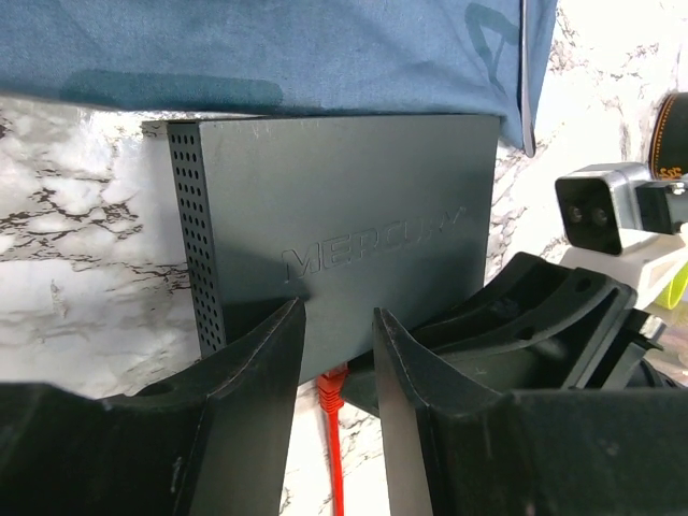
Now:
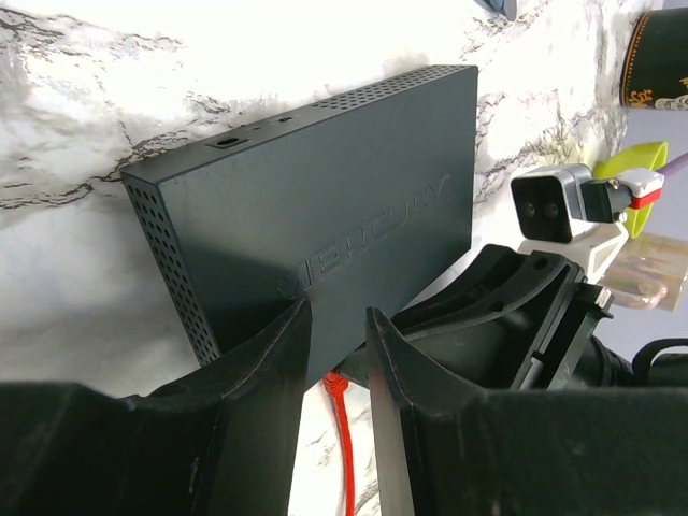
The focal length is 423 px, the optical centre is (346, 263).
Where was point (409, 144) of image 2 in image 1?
[437, 290]
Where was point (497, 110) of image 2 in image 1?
[520, 221]
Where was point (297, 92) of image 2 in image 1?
hidden
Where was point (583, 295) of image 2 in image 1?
moved
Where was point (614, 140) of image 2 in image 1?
hidden
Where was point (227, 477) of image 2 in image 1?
on the gripper
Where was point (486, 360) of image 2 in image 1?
hidden
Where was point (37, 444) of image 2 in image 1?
on the gripper
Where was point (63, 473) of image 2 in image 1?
on the gripper
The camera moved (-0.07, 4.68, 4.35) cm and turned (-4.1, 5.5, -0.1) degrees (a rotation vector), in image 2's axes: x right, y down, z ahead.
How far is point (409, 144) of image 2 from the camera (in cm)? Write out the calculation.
In image 1: (437, 290)
Lens distortion: small
Corrected for the turn = (437, 290) rotated by (4.1, -5.5, 0.1) degrees = (395, 260)
Parallax in y = 260 - 144 = 116 px
Pixels from centre = 260 - 263 = -3 px
Depth = (focal length * move down - pixels from centre * move ahead) / parallax = (423 * 4.68 - (-3) * 4.35) / 116 = (1979.64 - (-13.05)) / 116 = 1992.69 / 116 = 17.2 cm
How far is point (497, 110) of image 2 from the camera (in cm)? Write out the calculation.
In image 1: (520, 221)
Lens distortion: small
Corrected for the turn = (520, 221) rotated by (4.1, -5.5, 0.1) degrees = (476, 192)
Parallax in y = 192 - 110 = 82 px
Pixels from centre = 192 - 263 = -71 px
Depth = (focal length * move down - pixels from centre * move ahead) / parallax = (423 * 4.68 - (-71) * 4.35) / 82 = (1979.64 - (-308.85)) / 82 = 2288.49 / 82 = 27.9 cm
